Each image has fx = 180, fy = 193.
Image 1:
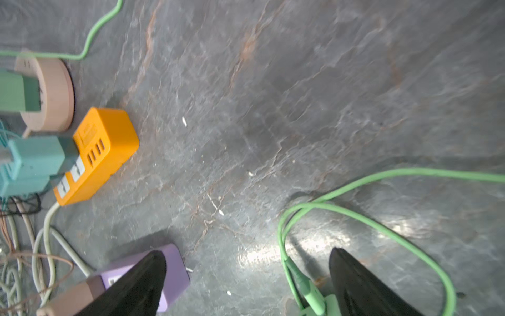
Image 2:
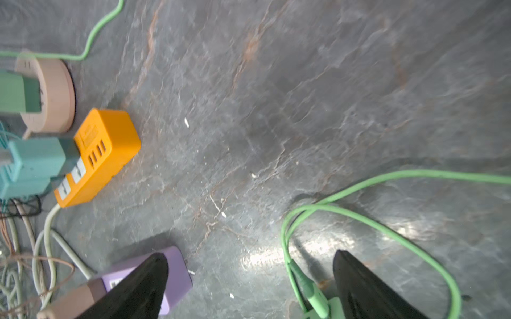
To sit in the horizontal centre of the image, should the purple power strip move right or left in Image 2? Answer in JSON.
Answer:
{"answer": "right"}
